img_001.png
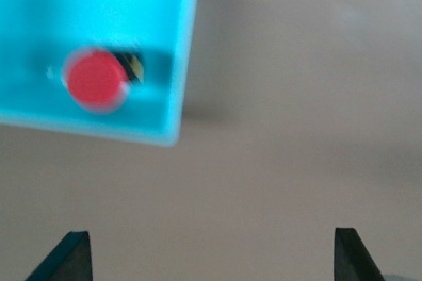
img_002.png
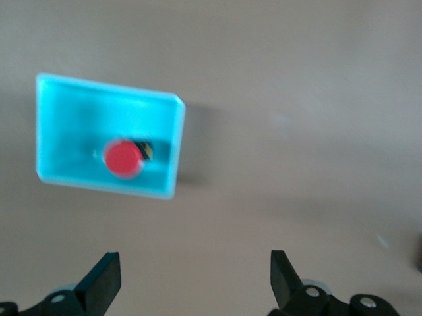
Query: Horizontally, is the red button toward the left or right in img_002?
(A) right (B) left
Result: B
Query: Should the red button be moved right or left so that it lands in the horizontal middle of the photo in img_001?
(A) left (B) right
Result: B
